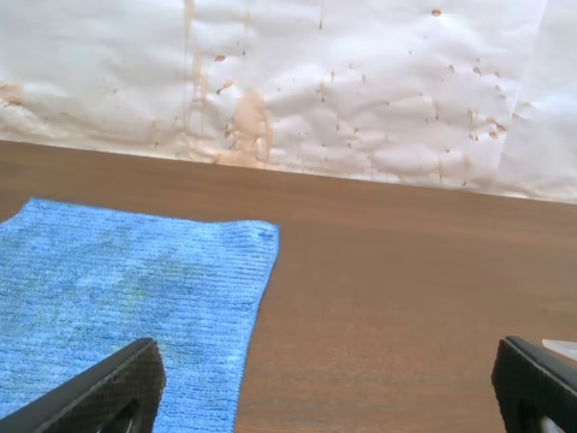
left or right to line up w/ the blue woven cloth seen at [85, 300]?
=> left
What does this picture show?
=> A ribbed blue cloth lies on a brown wooden surface in front of a stained white sheet, with dark gripper fingers at the bottom edges.
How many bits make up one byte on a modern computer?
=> Eight bits
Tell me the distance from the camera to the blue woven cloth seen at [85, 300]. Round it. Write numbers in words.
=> thirty-three centimetres
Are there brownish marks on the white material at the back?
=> Yes, it has brownish drips and spots on it.
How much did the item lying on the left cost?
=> Can't tell from the photo
